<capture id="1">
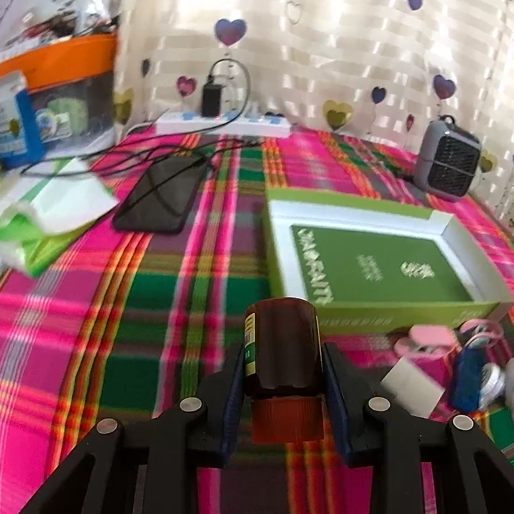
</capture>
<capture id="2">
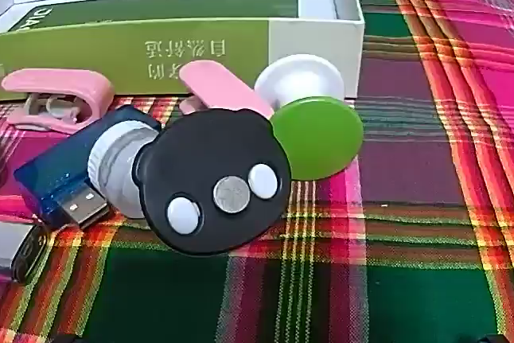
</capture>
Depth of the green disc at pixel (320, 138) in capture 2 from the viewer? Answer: Around 15.3 cm.
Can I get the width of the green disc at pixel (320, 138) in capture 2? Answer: Around 2.4 cm.
